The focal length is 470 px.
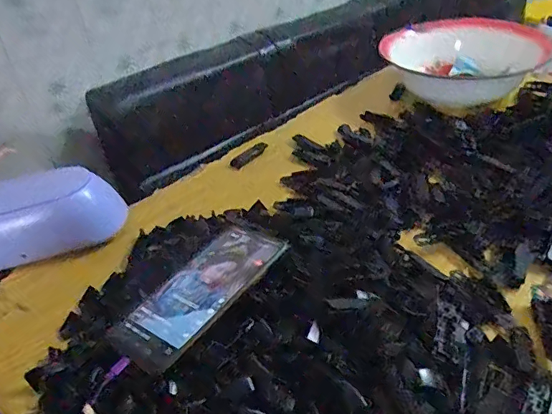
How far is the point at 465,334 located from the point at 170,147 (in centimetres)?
88.3

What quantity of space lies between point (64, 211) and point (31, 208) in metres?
0.04

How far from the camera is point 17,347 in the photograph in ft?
1.51

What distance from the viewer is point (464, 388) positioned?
32.6 cm

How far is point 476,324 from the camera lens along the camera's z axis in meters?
0.39

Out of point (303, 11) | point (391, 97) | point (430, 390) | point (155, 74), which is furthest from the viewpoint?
point (303, 11)

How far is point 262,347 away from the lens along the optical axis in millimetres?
356

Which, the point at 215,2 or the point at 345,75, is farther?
the point at 345,75

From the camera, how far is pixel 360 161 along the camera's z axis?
0.60 meters

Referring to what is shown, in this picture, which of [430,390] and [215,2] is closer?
[430,390]

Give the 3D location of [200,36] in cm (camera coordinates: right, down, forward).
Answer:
(-18.7, -42.0, 115.3)

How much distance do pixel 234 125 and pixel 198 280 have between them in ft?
2.79

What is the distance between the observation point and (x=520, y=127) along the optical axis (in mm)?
600

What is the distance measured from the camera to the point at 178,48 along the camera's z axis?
1128mm

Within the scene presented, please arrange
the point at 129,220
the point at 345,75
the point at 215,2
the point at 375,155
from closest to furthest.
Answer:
the point at 129,220
the point at 375,155
the point at 215,2
the point at 345,75

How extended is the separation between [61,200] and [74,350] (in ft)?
0.57

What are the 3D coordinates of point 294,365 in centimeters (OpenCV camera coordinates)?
(1.4, 11.6, 34.1)

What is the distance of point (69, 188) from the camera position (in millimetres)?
507

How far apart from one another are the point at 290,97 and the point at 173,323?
3.346ft

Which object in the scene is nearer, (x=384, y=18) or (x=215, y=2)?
(x=215, y=2)

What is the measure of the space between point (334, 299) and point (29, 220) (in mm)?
342

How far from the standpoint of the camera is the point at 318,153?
63.2cm

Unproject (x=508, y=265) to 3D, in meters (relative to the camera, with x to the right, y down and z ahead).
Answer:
(0.220, 0.055, 0.442)
